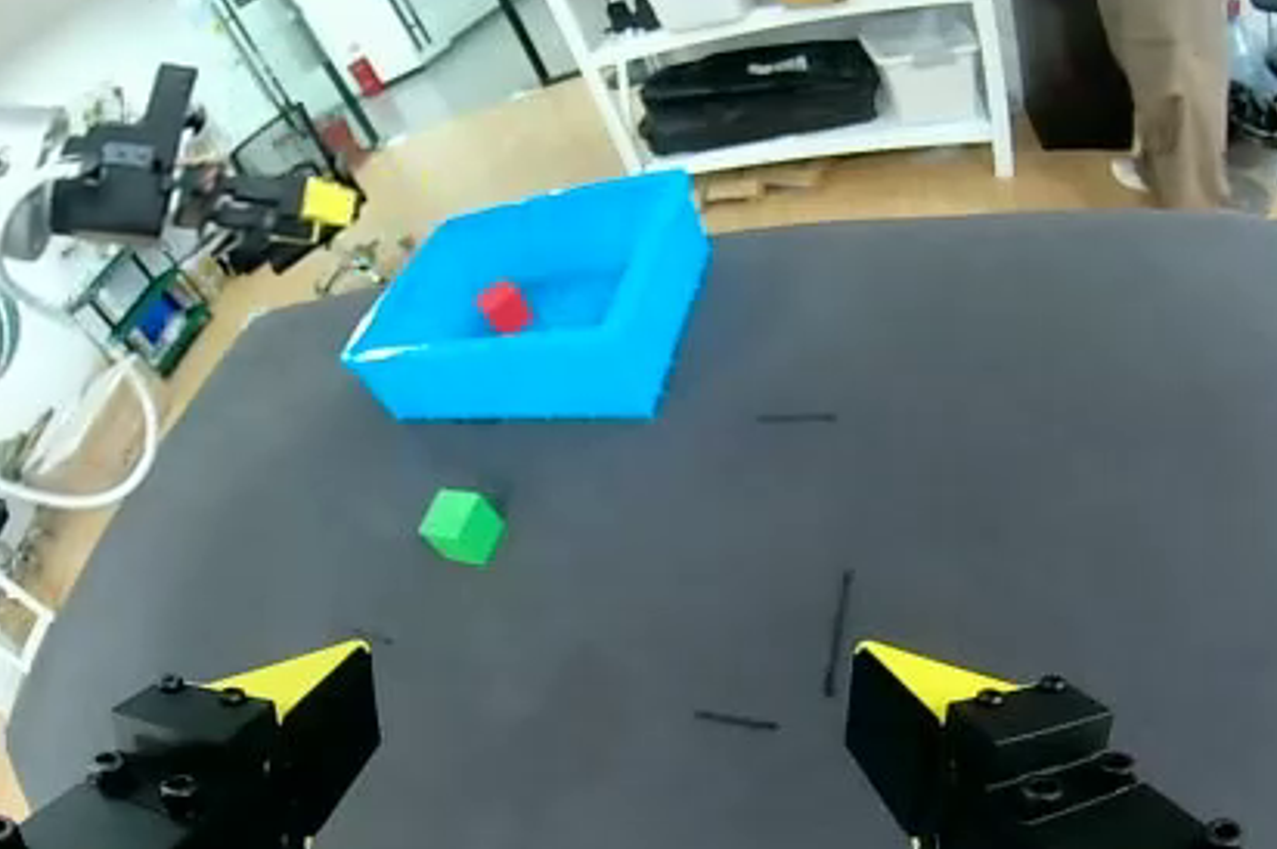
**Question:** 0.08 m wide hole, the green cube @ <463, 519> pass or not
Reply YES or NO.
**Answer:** YES

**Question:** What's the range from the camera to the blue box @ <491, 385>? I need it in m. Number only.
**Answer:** 0.401

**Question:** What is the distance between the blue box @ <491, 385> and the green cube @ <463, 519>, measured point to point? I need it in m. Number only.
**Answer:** 0.092

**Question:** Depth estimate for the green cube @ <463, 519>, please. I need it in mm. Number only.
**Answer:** 350

